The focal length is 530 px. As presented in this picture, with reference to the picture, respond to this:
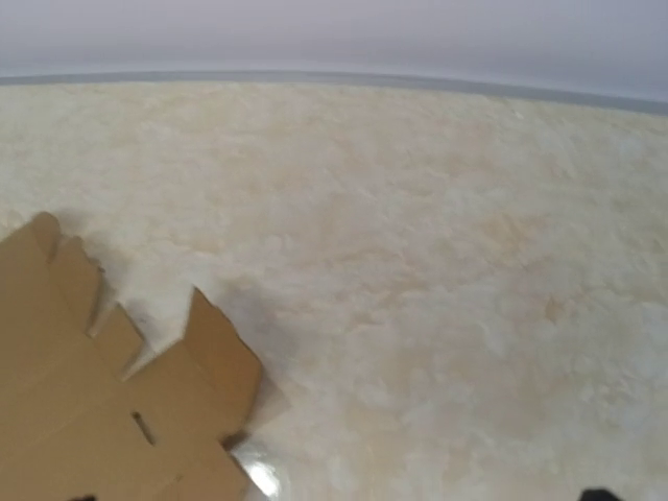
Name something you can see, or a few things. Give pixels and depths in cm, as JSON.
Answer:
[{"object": "box", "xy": [104, 418], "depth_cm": 34.7}]

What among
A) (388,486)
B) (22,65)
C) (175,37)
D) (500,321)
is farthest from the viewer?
(22,65)

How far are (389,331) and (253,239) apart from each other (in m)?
0.14

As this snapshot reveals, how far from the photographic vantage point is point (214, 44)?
1.808ft

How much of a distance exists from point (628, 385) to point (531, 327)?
0.08 meters

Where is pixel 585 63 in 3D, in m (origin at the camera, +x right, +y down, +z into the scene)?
(0.259, -0.189, 0.490)

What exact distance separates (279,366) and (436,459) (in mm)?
122

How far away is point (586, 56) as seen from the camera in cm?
48.4

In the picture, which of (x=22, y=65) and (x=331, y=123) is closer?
(x=331, y=123)

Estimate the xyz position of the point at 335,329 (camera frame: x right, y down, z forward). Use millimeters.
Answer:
(5, 55, 374)

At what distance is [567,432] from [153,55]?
0.56 meters

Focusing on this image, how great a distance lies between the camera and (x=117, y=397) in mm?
355

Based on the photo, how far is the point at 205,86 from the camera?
21.62 inches

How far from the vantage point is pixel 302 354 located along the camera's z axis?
14.38 inches

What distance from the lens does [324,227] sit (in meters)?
0.43

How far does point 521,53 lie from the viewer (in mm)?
498

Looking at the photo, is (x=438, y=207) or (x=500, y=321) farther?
(x=438, y=207)

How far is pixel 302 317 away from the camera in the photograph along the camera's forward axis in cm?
38.2
